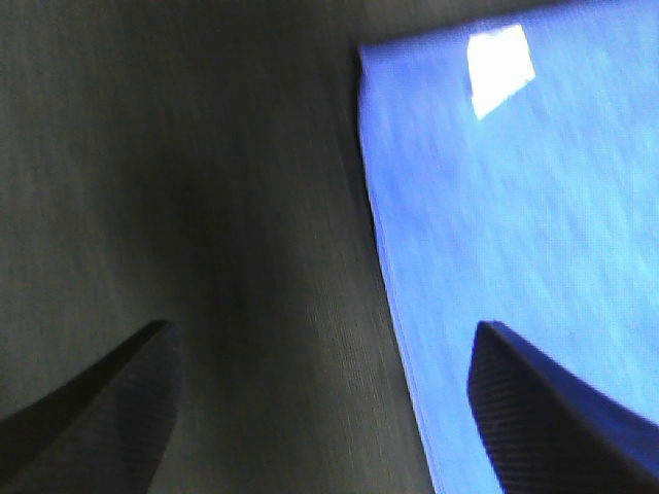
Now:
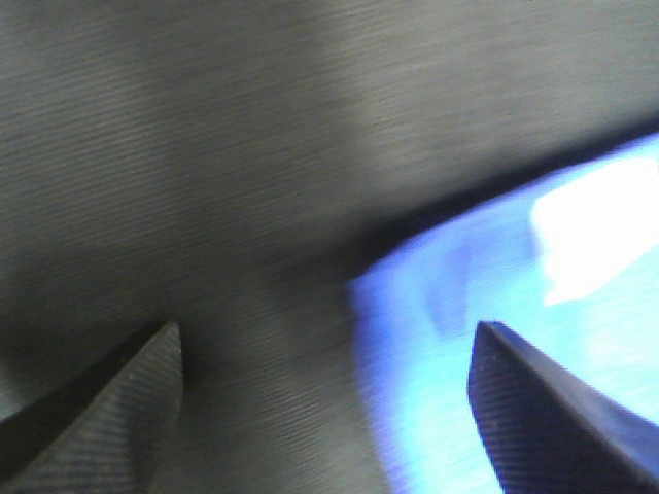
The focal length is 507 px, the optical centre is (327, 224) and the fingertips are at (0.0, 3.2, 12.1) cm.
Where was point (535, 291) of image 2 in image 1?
[468, 103]
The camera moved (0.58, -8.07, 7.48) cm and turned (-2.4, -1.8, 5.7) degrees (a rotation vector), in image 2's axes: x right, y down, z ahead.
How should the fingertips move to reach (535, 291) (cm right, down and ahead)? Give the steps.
Same point in image 1: (468, 103)
Lens distortion: small
With the camera's turn undone = (468, 103) rotated by (2.4, 1.8, -5.7) degrees = (473, 65)
Parallax in y = 65 − 291 = -226 px
Pixels from centre = 65 − 224 = -159 px
Depth = (focal length × move down − pixels from centre × move ahead) ÷ parallax = (507 × (-8.07) − (-159) × 7.48) ÷ (-226) = (-4091.49 − (-1189.32)) ÷ (-226) = -2902.17 ÷ (-226) = 12.8 cm
Right of the camera = (x − centre x) × depth ÷ focal length = (535 − 327) × 12.8 ÷ 507 = 5.3 cm
Down from the camera = (y − centre y) × depth ÷ focal length = (291 − 224) × 12.8 ÷ 507 = 1.7 cm
From the fingertips = (right, down, depth) − fingertips = (5.3, 1.7, 12.8) − (0.0, 3.2, 12.1) = (5.3, -1.5, 0.7) cm
Would the fingertips close on that exact spot? no
